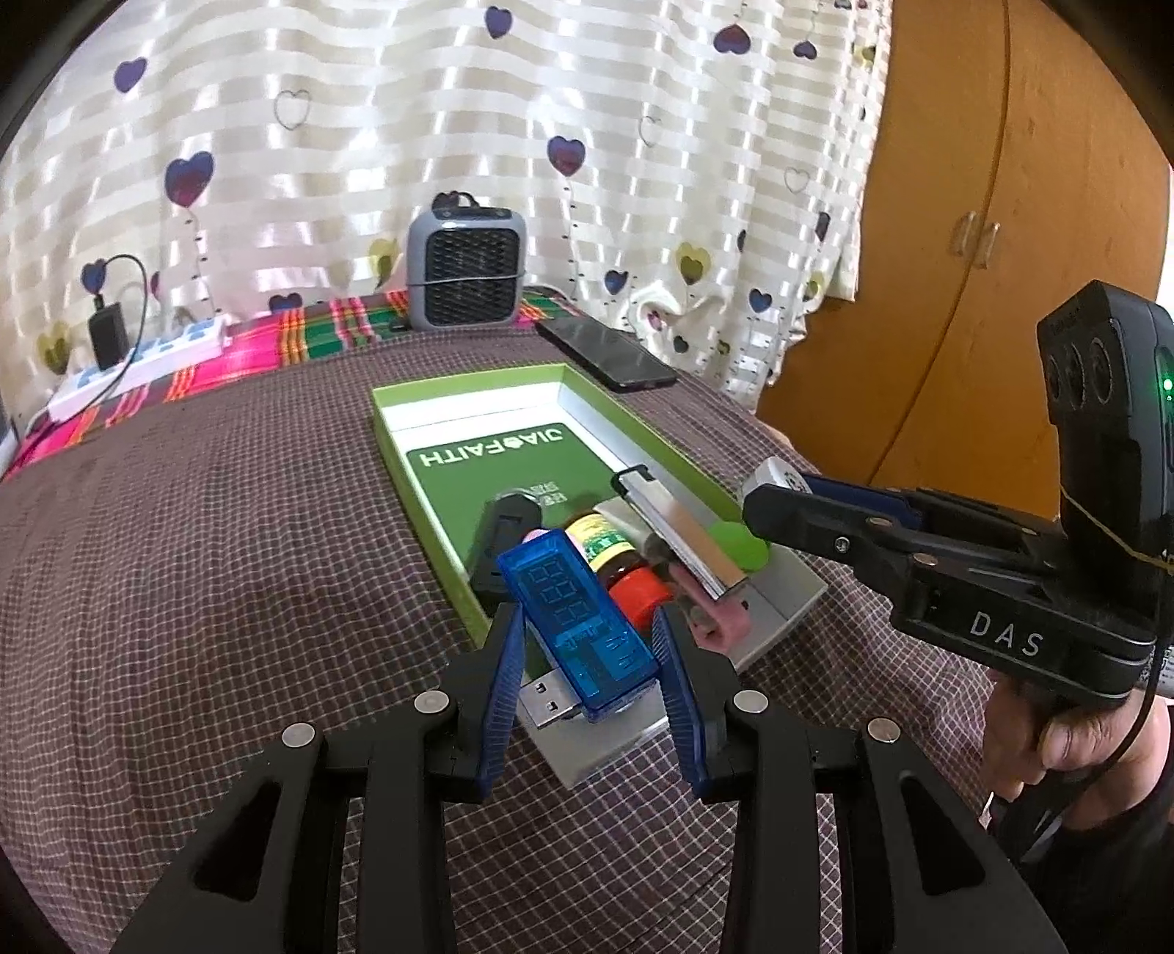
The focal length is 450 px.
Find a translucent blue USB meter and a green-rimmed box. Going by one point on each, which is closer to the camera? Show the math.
Translucent blue USB meter: at (577, 617), depth ~ 11.5 cm
Green-rimmed box: at (470, 386), depth ~ 28.9 cm
Comparison: 11.5 < 28.9
Answer: translucent blue USB meter
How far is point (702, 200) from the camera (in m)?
0.599
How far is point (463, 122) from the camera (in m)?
0.384
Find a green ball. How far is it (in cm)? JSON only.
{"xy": [738, 540], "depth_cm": 21.2}
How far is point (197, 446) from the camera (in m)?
0.237
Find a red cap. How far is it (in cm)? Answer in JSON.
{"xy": [642, 597], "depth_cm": 18.3}
